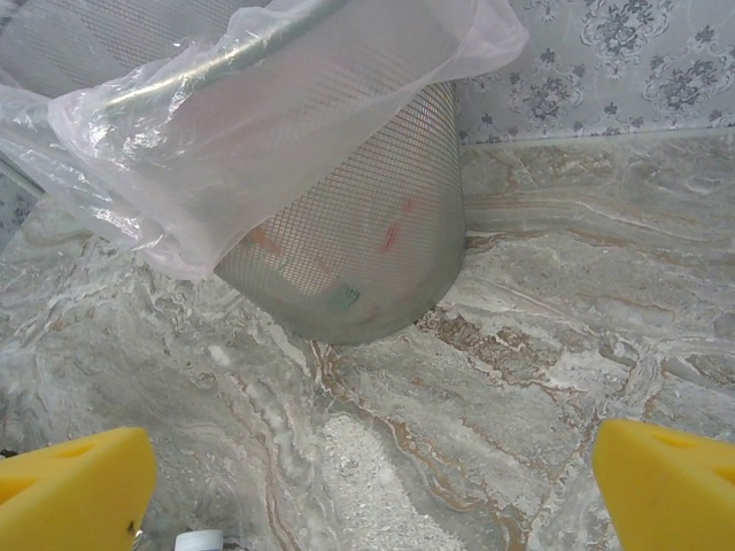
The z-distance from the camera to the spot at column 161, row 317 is 18.9 in.
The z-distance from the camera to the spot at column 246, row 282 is 12.3 in.
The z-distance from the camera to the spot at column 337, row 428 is 14.2 in.
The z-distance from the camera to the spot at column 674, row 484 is 2.7 in.
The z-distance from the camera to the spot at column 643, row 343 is 12.8 in.
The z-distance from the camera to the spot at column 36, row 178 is 8.8 in.
